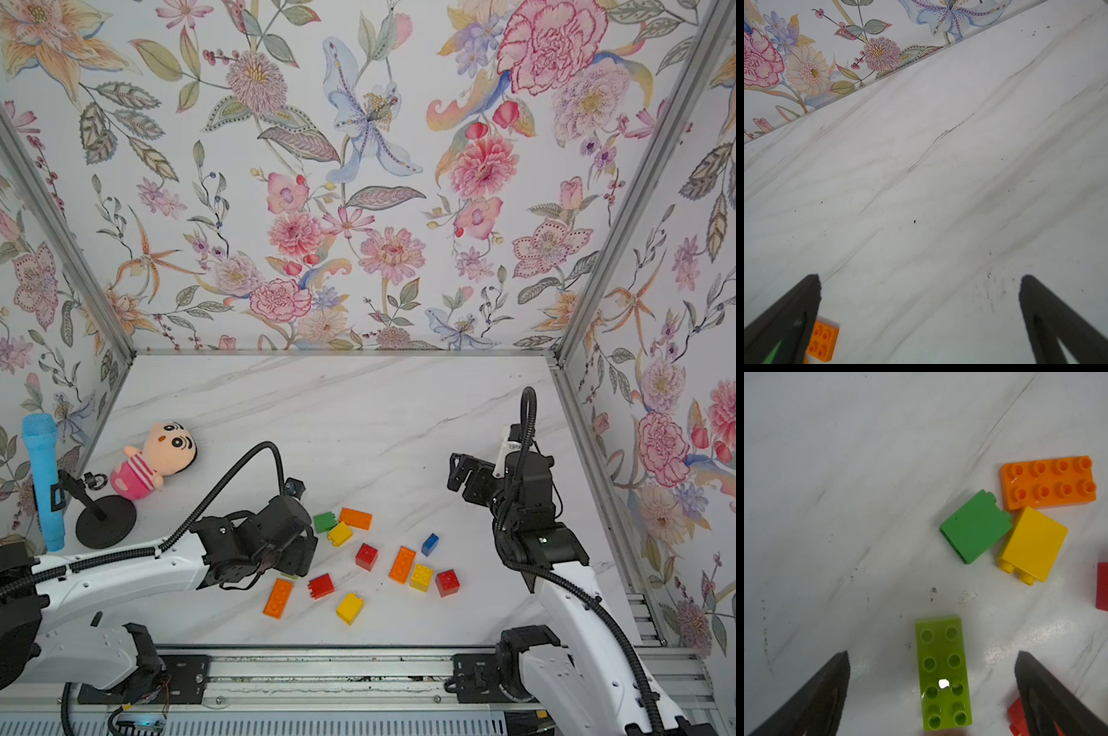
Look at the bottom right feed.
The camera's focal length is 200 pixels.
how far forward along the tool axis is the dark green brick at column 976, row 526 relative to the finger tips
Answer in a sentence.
The dark green brick at column 976, row 526 lies ahead of the gripper tips, along the gripper axis, by 64 millimeters.
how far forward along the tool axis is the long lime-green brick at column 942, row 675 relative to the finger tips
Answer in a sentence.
The long lime-green brick at column 942, row 675 lies ahead of the gripper tips, along the gripper axis, by 20 millimeters.
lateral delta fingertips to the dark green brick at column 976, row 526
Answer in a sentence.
The side-to-side move that centers the gripper on the dark green brick at column 976, row 526 is 28 millimeters to the right.
